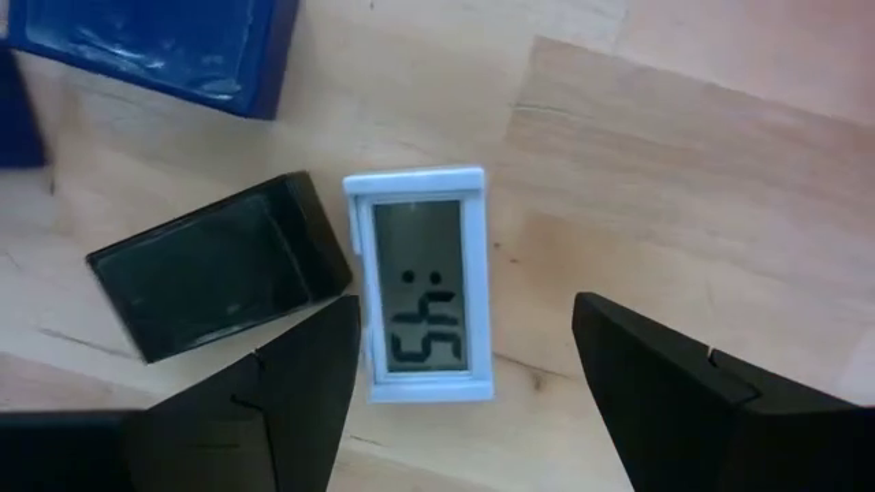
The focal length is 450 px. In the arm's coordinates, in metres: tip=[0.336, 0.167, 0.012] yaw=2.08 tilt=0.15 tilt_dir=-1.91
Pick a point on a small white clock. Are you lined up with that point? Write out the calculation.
Small white clock: at (417, 284)
Spot straight below the gripper: (479, 308)
Error right in the picture ≈ -0.016 m
Error up in the picture ≈ 0.006 m
Picture right, in the arm's axes = (cos(yaw), sin(yaw)) = (cos(2.08), sin(2.08)) = (-0.487, 0.873)
Picture up, in the arm's axes = (-sin(yaw), cos(yaw)) = (-0.873, -0.487)
Move = error right * picture right + error up * picture up = -0.016 * (-0.487, 0.873) + 0.006 * (-0.873, -0.487) = (0.003, -0.017) m
New position = tip + move = (0.336, 0.167) + (0.003, -0.017) = (0.339, 0.150) m
Length of the move = sqrt(0.003^2 + (-0.017)^2) = 0.017 m
Lined up (within 0.02 m)? 0.017 < 0.02, so yes
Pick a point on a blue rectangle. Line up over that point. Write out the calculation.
Blue rectangle: at (157, 48)
Spot straight below the gripper: (479, 308)
Error right in the picture ≈ -0.078 m
Error up in the picture ≈ 0.064 m
Picture right, in the arm's axes = (cos(yaw), sin(yaw)) = (cos(2.08), sin(2.08)) = (-0.487, 0.873)
Picture up, in the arm's axes = (-sin(yaw), cos(yaw)) = (-0.873, -0.487)
Move = error right * picture right + error up * picture up = -0.078 * (-0.487, 0.873) + 0.064 * (-0.873, -0.487) = (-0.018, -0.099) m
New position = tip + move = (0.336, 0.167) + (-0.018, -0.099) = (0.318, 0.068) m
Length of the move = sqrt((-0.018)^2 + (-0.099)^2) = 0.101 m
Lined up before the move (within 0.02 m)? 0.101 >= 0.02, so no
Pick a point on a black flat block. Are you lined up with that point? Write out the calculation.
Black flat block: at (205, 280)
Spot straight below the gripper: (479, 308)
Error right in the picture ≈ -0.073 m
Error up in the picture ≈ 0.007 m
Picture right, in the arm's axes = (cos(yaw), sin(yaw)) = (cos(2.08), sin(2.08)) = (-0.487, 0.873)
Picture up, in the arm's axes = (-sin(yaw), cos(yaw)) = (-0.873, -0.487)
Move = error right * picture right + error up * picture up = -0.073 * (-0.487, 0.873) + 0.007 * (-0.873, -0.487) = (0.029, -0.067) m
New position = tip + move = (0.336, 0.167) + (0.029, -0.067) = (0.365, 0.100) m
Length of the move = sqrt(0.029^2 + (-0.067)^2) = 0.073 m
Lined up (within 0.02 m)? 0.073 >= 0.02, so no
